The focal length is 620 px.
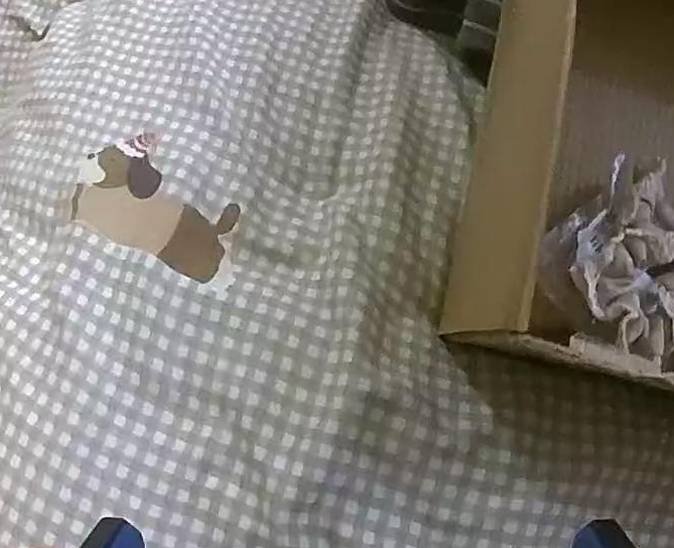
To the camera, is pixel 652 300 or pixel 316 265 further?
pixel 316 265

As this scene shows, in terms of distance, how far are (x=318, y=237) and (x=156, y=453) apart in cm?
9.8

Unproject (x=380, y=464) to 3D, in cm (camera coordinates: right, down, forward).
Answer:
(1.3, 5.8, 18.2)

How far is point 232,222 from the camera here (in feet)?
0.75

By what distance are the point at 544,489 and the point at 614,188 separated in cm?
10.9

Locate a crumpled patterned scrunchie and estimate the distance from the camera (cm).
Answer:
[631, 264], 18.7 cm

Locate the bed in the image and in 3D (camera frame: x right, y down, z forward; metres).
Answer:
[205, 312], at (-0.045, 0.013, 0.208)

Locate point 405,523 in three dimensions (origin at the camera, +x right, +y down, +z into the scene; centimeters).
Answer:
(2.1, 7.5, 17.7)

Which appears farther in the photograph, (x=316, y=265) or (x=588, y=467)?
(x=316, y=265)

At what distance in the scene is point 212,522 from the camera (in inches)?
7.03

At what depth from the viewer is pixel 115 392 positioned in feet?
0.64

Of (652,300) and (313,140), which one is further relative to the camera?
(313,140)

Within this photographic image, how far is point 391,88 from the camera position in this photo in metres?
0.26

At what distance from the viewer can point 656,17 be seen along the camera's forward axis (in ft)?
0.80

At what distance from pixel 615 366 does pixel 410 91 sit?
170 millimetres

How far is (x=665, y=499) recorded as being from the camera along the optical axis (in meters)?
0.18

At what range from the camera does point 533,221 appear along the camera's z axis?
129 mm

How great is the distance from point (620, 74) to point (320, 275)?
0.512 feet

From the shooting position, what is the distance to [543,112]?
14.0 cm
